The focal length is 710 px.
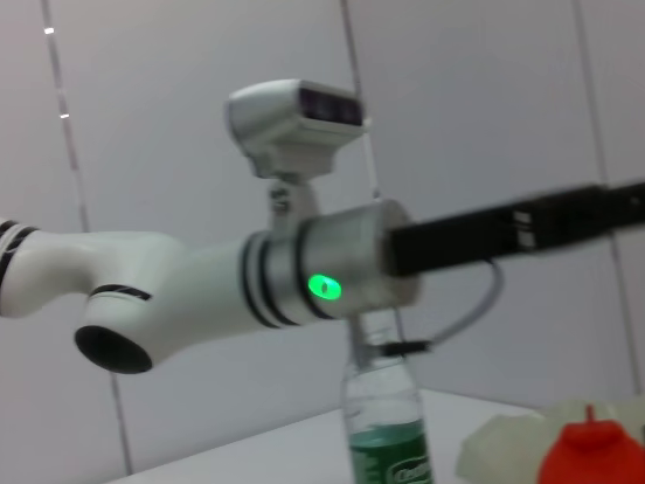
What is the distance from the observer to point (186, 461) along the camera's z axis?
0.86m

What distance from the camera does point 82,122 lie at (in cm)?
86.7

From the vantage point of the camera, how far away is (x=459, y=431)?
773 millimetres

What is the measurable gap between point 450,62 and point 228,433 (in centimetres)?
53.9

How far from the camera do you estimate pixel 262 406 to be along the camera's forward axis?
0.94 metres

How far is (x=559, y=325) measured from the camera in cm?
74.6

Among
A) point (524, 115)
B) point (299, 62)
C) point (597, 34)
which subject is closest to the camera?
point (597, 34)

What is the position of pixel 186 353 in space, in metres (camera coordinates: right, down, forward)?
(-0.173, 0.142, 0.903)

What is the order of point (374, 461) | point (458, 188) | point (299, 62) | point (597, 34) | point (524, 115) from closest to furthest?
point (374, 461), point (597, 34), point (524, 115), point (458, 188), point (299, 62)

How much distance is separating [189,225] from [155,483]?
1.035ft

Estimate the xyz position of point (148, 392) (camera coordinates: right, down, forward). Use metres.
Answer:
(-0.215, 0.186, 0.881)

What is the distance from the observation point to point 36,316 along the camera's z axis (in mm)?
833

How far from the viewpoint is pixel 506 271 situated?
2.646ft

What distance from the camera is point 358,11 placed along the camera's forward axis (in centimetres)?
100.6

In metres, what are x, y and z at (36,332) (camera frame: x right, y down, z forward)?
(-0.332, 0.105, 0.831)

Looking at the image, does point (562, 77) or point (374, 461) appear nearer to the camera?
point (374, 461)

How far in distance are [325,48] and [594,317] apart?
0.54 m

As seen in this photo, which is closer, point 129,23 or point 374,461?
point 374,461

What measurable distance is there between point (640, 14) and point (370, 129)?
466mm

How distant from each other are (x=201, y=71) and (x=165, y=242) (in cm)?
50.2

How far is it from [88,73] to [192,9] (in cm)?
16.3

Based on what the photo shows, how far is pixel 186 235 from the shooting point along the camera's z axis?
913 mm

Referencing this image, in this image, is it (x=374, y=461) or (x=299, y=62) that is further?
(x=299, y=62)
